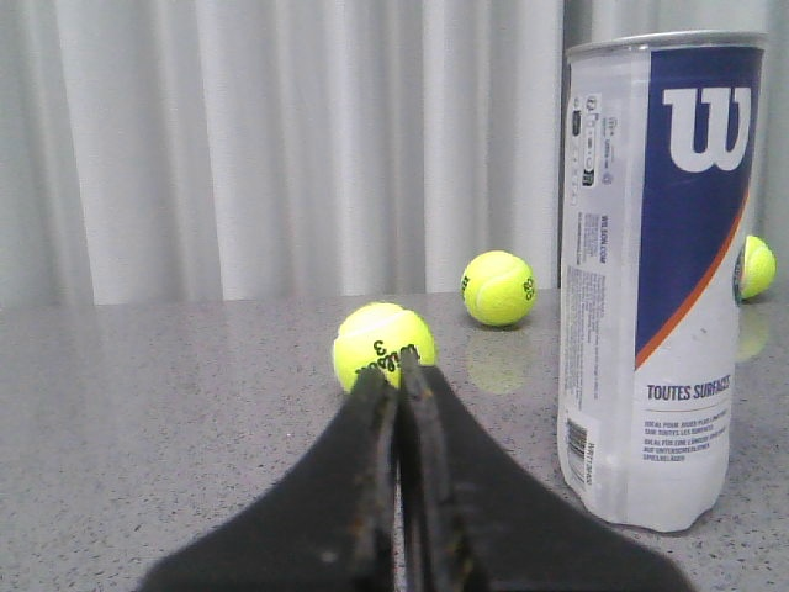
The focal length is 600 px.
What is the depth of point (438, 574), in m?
0.072
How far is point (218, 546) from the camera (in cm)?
6.0
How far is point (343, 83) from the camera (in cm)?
62.2
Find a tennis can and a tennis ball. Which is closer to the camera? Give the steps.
Tennis can: at (654, 273), depth ≈ 23.8 cm
Tennis ball: at (384, 347), depth ≈ 37.4 cm
Comparison: 23.8 < 37.4
Closer: tennis can
